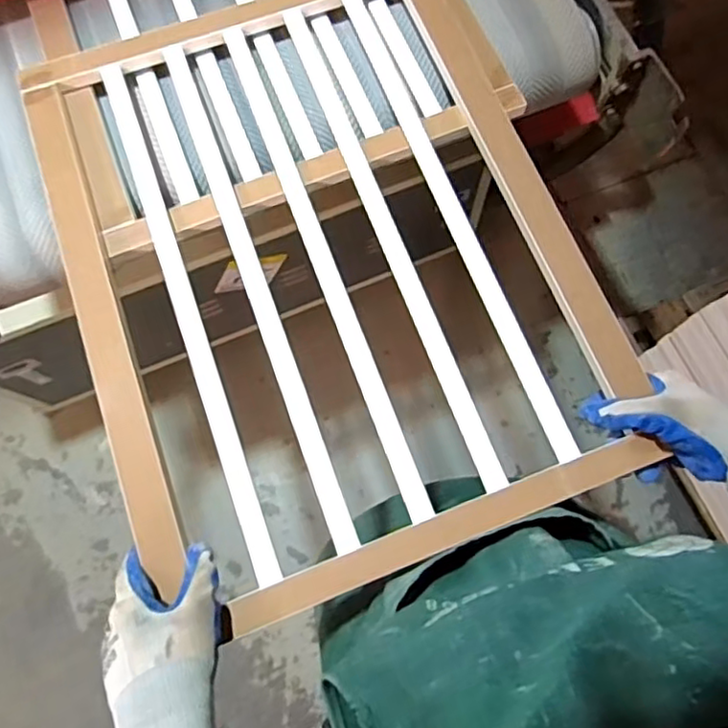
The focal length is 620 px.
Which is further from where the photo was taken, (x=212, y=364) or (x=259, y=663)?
(x=259, y=663)

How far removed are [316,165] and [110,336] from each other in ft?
0.864

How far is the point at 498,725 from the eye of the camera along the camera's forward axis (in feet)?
0.855

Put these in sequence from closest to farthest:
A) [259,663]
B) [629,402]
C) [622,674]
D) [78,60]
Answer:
[622,674], [629,402], [78,60], [259,663]

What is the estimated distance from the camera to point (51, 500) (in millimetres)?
1521

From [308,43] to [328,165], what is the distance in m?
0.156

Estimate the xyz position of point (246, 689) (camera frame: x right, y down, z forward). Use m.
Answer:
(-0.257, 0.712, 1.437)

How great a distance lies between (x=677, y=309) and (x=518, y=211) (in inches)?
41.72

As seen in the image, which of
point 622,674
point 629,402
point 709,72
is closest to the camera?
point 622,674

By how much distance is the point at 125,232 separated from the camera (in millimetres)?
641

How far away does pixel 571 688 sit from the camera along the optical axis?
0.864 ft

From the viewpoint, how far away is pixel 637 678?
264 mm

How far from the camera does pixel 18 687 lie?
152.8 centimetres

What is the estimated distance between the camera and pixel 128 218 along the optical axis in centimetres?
64.3

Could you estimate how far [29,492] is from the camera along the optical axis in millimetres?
1558

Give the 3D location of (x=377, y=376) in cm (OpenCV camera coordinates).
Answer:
(1.3, 1.1, 57.8)

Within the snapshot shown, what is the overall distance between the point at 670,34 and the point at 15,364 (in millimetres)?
2045

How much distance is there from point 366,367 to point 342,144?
0.242m

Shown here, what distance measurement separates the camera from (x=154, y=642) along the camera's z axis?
0.477 m

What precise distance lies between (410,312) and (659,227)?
1.324 metres

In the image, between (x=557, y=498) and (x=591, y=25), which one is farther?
(x=591, y=25)

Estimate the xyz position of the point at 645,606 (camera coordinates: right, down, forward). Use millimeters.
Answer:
(132, 113, 298)

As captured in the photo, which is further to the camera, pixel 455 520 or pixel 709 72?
pixel 709 72
